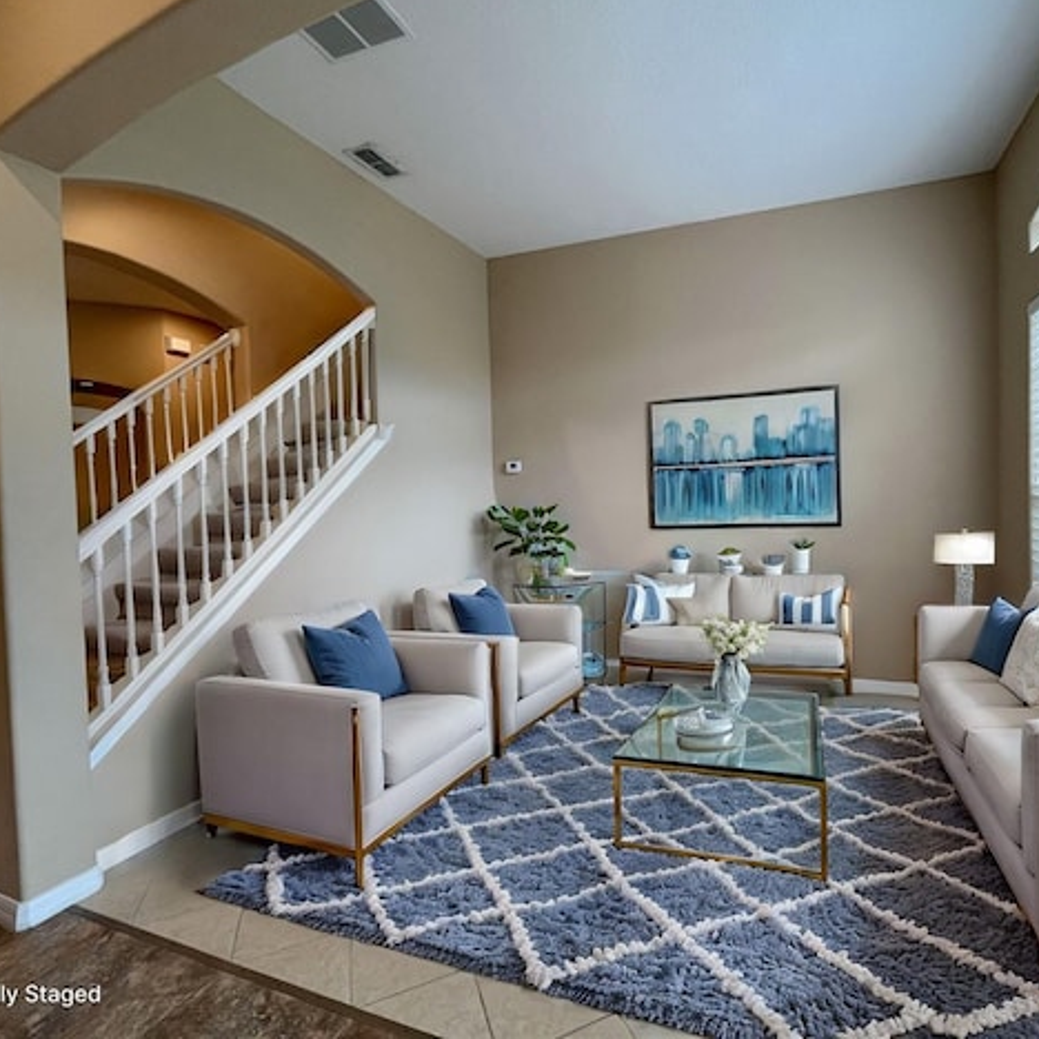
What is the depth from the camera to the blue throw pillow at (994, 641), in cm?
320.7
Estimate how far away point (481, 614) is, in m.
3.740
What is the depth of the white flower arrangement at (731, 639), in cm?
287.7
